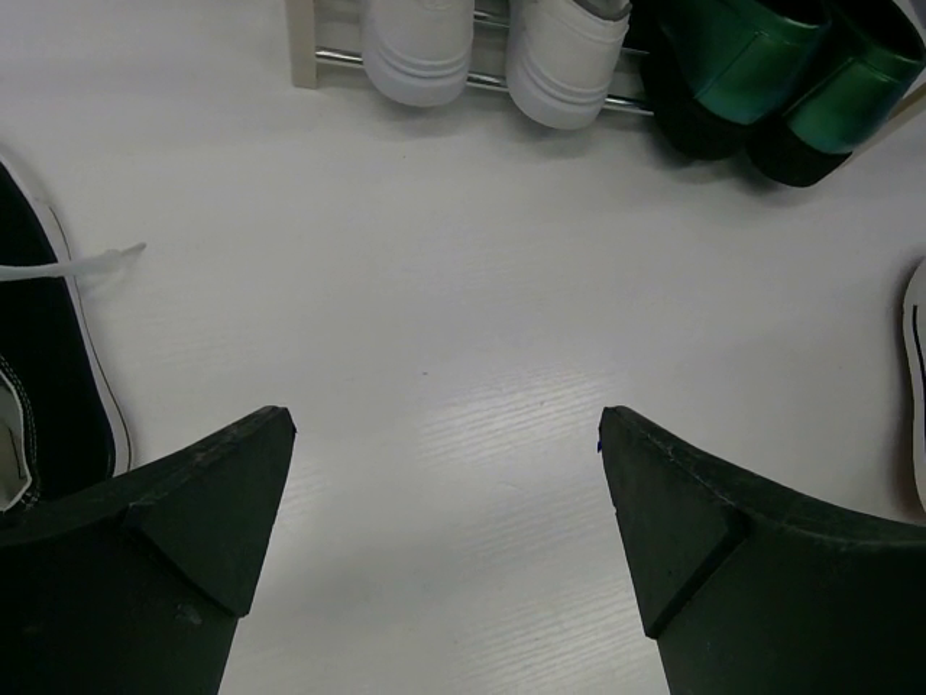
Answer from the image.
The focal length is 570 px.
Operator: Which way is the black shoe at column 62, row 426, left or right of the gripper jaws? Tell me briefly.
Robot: Left, that's it.
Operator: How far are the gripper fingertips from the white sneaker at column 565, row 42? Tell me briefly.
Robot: The fingertips are 28.8 cm from the white sneaker at column 565, row 42.
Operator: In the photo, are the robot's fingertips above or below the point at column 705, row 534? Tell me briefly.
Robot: The robot's fingertips appear above the point at column 705, row 534 in the photo.
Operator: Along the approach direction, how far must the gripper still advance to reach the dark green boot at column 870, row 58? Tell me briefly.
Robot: Looks like 27.9 cm.
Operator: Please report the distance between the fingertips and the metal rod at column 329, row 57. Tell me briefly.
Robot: The metal rod at column 329, row 57 is 32.1 cm away.
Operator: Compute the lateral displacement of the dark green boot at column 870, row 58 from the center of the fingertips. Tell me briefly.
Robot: Probably 25.7 cm to the right.
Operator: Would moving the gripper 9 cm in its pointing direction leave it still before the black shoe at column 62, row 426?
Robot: Nope.
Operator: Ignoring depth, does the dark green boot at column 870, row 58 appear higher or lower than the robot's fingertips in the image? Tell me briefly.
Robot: In the image, the dark green boot at column 870, row 58 appears higher than the robot's fingertips.
